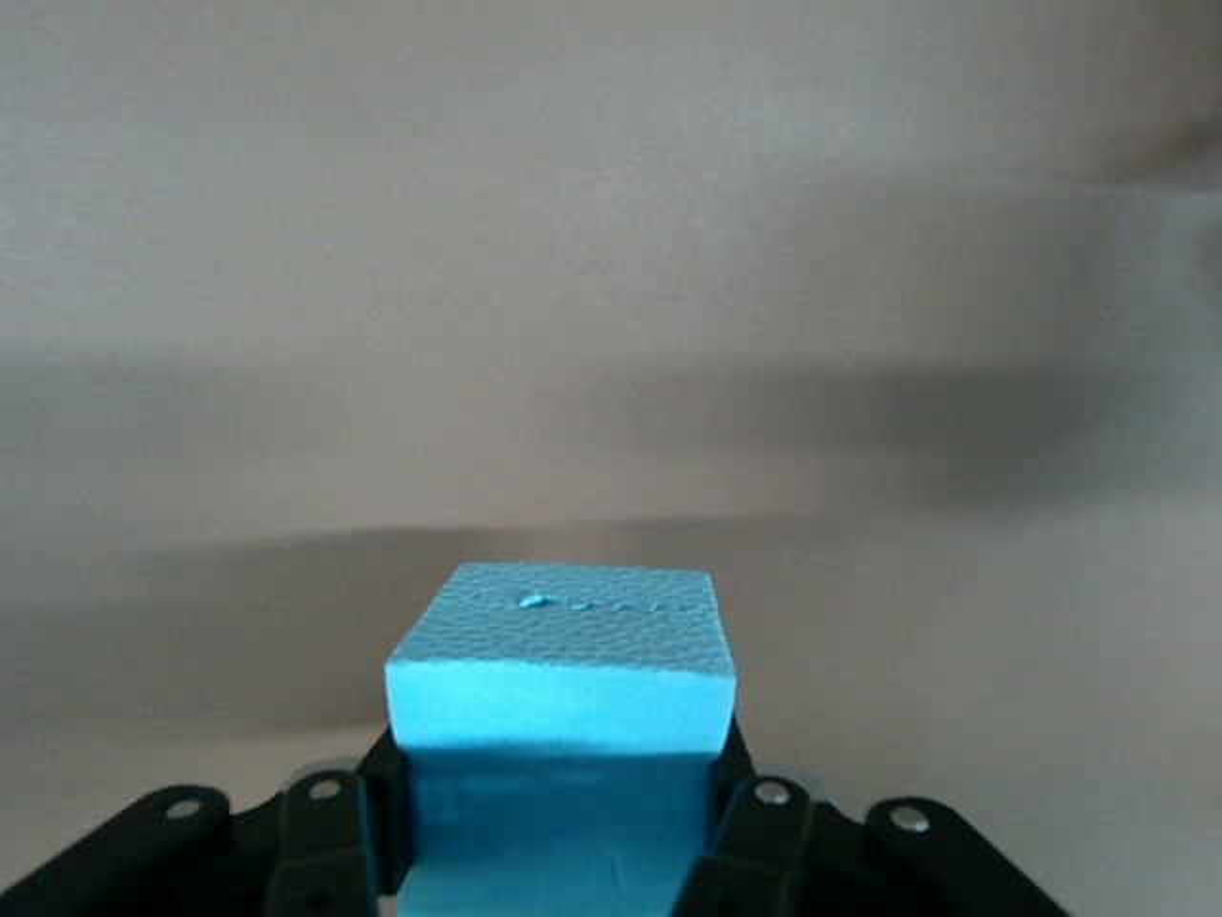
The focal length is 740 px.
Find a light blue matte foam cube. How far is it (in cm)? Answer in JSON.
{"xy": [562, 696], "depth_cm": 12.4}
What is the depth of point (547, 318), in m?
0.239
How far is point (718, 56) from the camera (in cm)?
23.3
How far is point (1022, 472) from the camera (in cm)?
29.3
